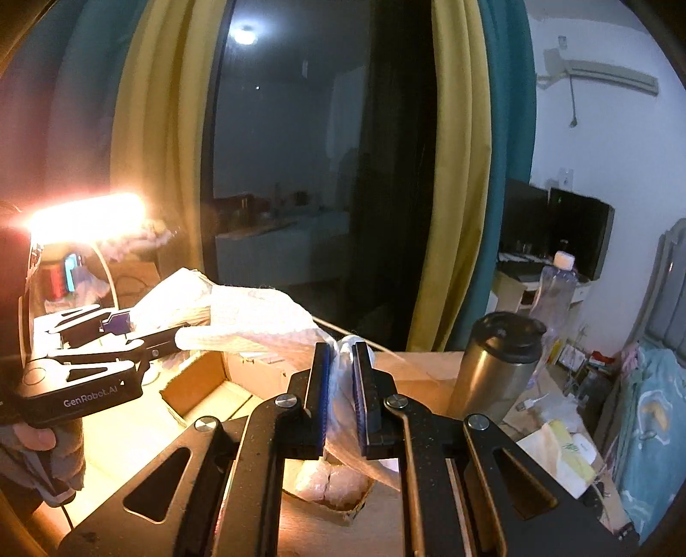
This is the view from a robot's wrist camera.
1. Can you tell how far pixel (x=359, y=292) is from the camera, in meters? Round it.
1.01 meters.
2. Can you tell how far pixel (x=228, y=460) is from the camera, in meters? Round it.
0.06 meters.
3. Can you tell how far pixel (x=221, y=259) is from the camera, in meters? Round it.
0.68 meters.
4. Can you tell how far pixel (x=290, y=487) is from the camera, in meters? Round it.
0.21 meters.
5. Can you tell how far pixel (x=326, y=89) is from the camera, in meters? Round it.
0.71 meters.
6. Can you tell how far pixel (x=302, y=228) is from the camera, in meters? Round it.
0.82 meters.
